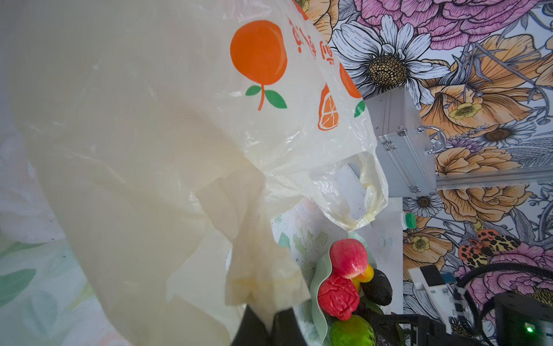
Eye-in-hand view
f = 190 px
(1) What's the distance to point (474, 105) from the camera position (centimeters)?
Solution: 53.3 centimeters
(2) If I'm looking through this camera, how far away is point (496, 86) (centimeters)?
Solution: 48.1 centimeters
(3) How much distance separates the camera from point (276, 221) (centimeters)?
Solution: 35.6 centimeters
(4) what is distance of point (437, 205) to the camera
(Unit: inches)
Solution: 31.4 inches
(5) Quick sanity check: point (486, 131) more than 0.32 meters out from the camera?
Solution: Yep
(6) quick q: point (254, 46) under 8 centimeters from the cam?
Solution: Nope
